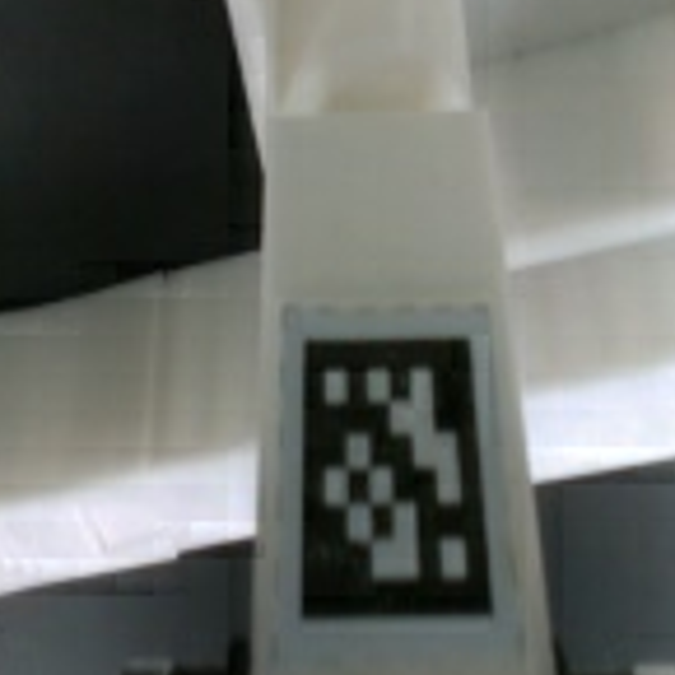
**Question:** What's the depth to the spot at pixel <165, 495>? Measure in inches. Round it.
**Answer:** 6 inches or so.

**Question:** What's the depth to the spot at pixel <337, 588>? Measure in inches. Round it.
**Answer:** 3 inches or so.

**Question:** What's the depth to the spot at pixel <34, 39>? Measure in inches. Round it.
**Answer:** 5 inches or so.

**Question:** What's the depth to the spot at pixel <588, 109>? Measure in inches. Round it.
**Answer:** 5 inches or so.

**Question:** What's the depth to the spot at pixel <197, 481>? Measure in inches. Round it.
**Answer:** 6 inches or so.

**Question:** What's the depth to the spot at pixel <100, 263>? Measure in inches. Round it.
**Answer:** 7 inches or so.

